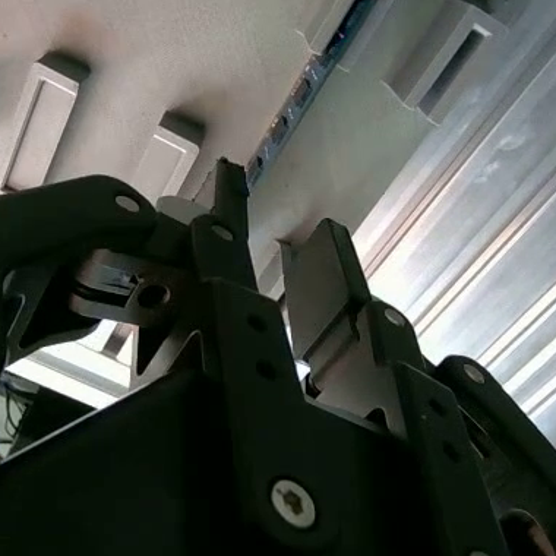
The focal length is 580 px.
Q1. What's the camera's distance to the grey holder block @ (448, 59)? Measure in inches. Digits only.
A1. 7.2

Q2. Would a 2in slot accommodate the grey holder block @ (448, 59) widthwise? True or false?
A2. True

